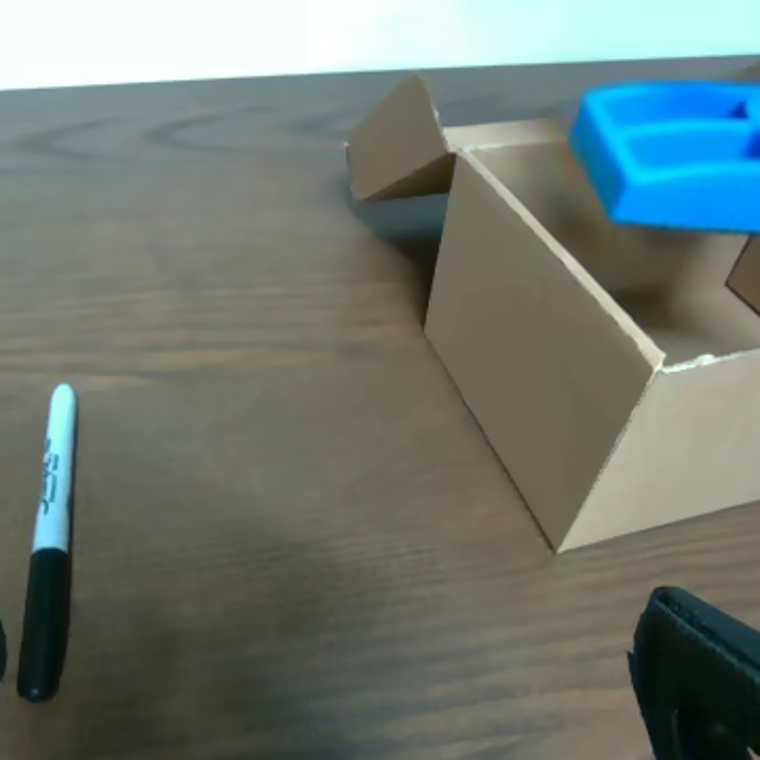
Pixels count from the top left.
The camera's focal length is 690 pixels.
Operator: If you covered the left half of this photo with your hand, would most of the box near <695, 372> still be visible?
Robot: Yes.
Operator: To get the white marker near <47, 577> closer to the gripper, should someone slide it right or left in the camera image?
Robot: Right.
